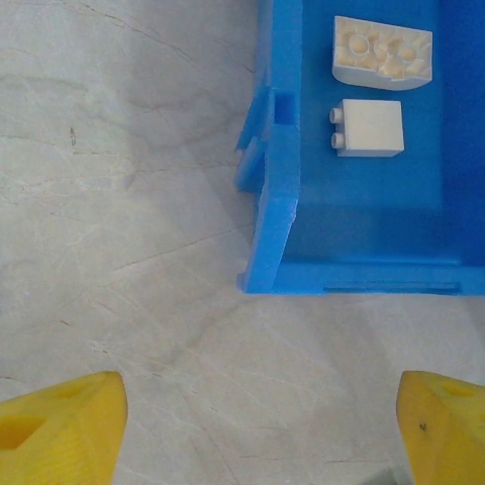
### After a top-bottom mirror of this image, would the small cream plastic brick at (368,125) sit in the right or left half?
right

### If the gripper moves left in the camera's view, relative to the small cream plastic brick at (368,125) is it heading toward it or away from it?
away from it

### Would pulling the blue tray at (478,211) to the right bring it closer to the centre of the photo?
no

